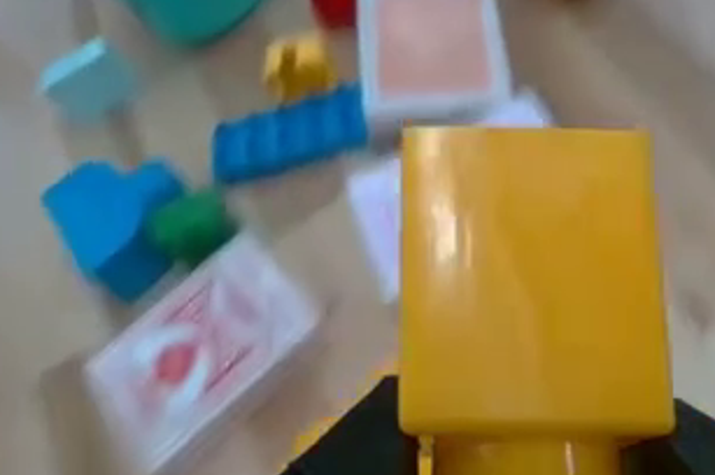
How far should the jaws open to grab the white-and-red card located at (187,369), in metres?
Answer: ~0.092 metres.
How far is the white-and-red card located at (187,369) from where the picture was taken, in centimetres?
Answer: ~31.8 centimetres.
